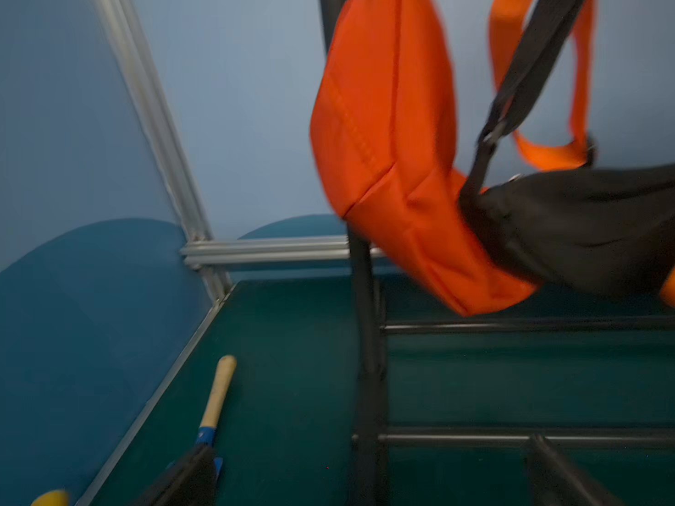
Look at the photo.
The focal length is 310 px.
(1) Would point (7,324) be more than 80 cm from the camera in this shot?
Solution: No
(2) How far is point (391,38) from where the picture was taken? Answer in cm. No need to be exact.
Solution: 14 cm
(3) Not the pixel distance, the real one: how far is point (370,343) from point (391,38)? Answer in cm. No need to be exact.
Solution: 26 cm
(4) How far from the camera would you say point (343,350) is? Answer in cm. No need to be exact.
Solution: 41 cm
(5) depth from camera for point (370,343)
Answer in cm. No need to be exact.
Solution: 33 cm
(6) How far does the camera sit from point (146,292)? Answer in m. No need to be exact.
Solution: 0.47 m
